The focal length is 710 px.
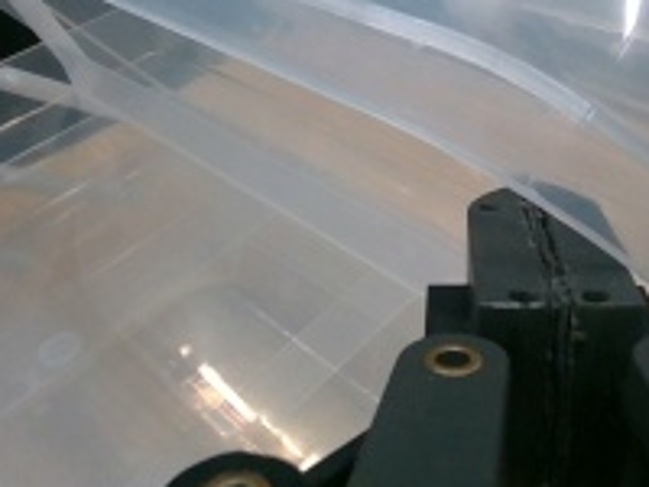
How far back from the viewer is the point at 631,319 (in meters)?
0.078

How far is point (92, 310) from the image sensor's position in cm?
44.7

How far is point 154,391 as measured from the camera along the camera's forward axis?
1.287 ft

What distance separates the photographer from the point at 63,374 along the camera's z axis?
41.8 cm

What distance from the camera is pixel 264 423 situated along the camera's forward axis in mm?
359

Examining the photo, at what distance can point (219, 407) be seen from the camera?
1.223 ft

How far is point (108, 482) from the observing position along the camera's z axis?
1.198 feet
